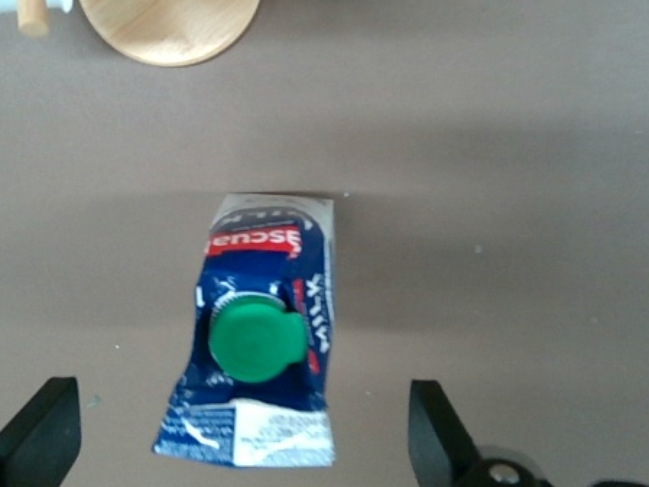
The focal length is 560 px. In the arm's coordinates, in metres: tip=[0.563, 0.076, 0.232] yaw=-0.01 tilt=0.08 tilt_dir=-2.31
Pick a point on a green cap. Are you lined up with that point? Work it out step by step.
Green cap: pixel (256, 335)
Spot straight below the gripper: (257, 352)
Gap right in the image ≈ 0.000 m
Gap up in the image ≈ 0.006 m
Image right, in the arm's axes = (cos(yaw), sin(yaw)) = (cos(-0.01), sin(-0.01)) = (1.000, -0.010)
Image up, in the arm's axes = (-sin(yaw), cos(yaw)) = (0.010, 1.000)
Move = gap right * image right + gap up * image up = 0.000 * (1.000, -0.010) + 0.006 * (0.010, 1.000) = (0.000, 0.006) m
Target = tip + move = (0.563, 0.076) + (0.000, 0.006) = (0.563, 0.082) m
Length of the move = sqrt(0.000^2 + 0.006^2) = 0.006 m
Lined up (within 0.02 m)? 0.006 < 0.02, so yes
